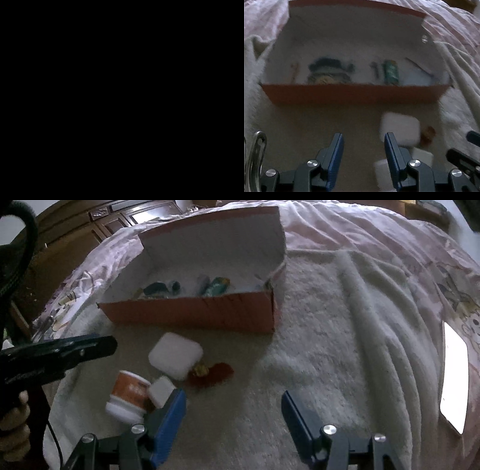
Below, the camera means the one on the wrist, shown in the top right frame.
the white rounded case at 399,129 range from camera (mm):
175
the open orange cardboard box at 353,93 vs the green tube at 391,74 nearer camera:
open orange cardboard box
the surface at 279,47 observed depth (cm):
19.8
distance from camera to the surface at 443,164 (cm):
17.2
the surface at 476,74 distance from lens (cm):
30.6
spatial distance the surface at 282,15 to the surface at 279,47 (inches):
9.5
